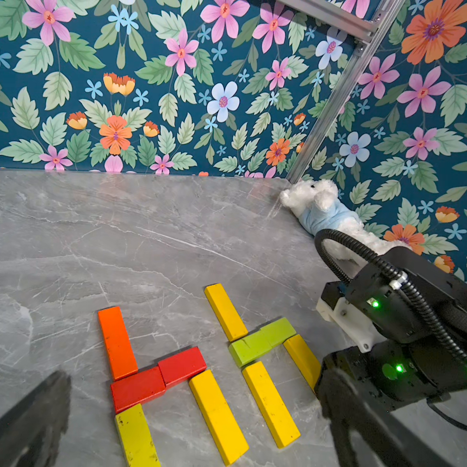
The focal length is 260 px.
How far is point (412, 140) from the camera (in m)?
0.615
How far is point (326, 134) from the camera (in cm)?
80.0
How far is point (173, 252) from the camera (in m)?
0.491
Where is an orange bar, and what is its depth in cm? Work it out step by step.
Location: (122, 362)
Edge pixels: (109, 308), (126, 376)
Apparent span = √((126 - 109)² + (376 - 308)²) = 70 px
True span ≈ 8.7 cm
Distance from the camera = focal length · true span / apparent span = 260 · 8.7 / 70 = 32.3 cm
